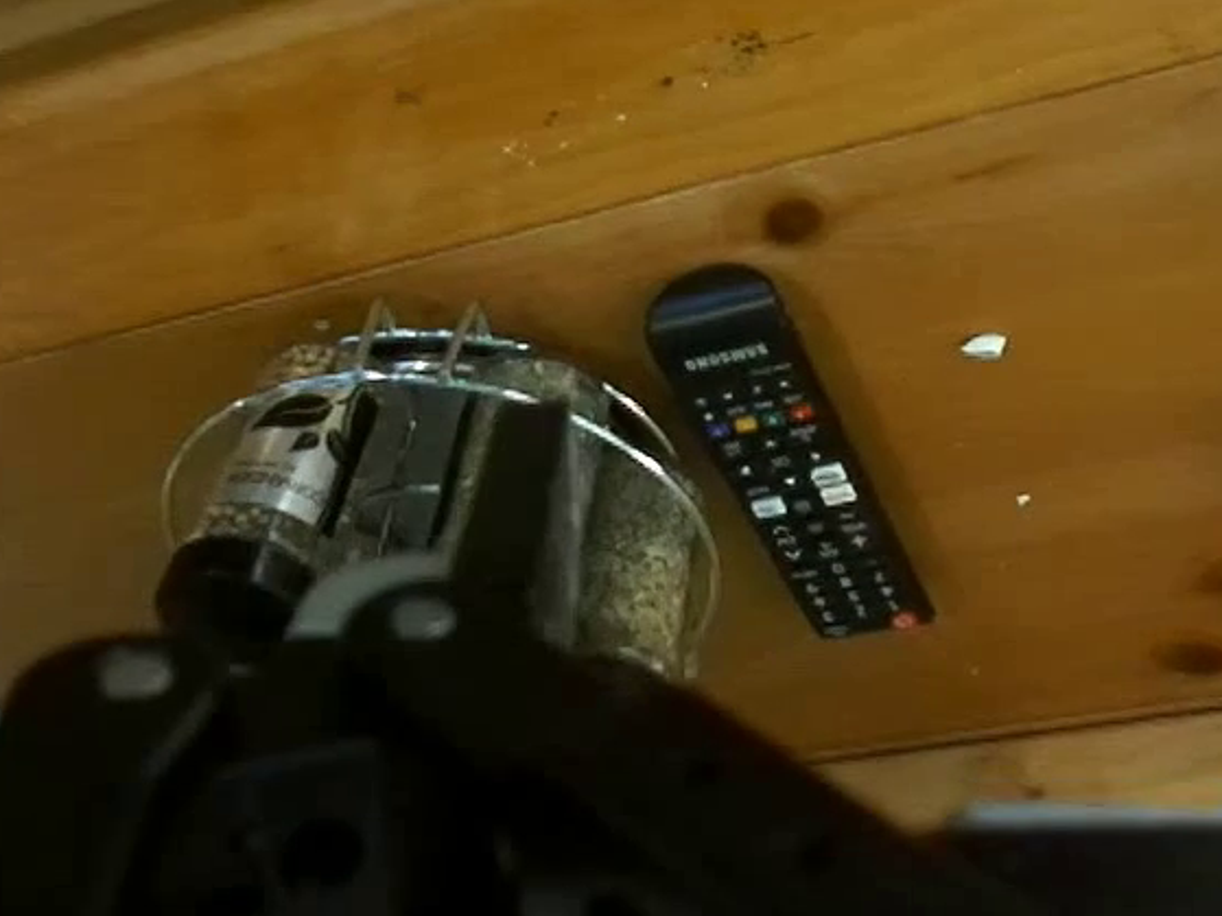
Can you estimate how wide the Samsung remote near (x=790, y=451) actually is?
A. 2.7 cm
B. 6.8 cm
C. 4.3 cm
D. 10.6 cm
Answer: C
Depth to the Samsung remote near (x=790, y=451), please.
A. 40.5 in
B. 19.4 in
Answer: B
